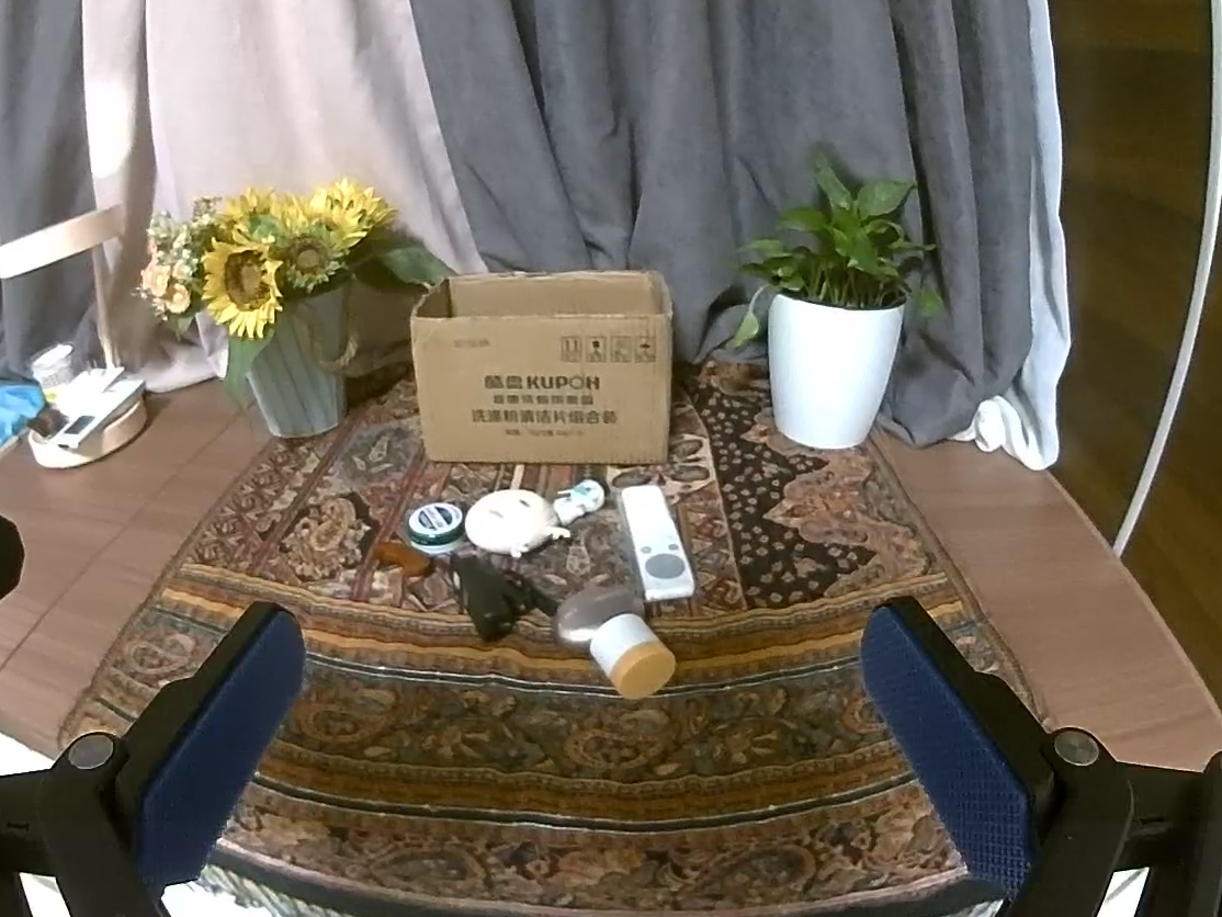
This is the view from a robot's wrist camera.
Of the sunflower vase and the white potted plant, how many sit further left in the photo than the white potted plant: one or none?
(A) one
(B) none
A
Is it wrong to say that the tan lid sits left of the white potted plant from the camera's point of view?
(A) yes
(B) no
B
Compared with the right side of the image, does the left side show less or more of the sunflower vase?
(A) less
(B) more
B
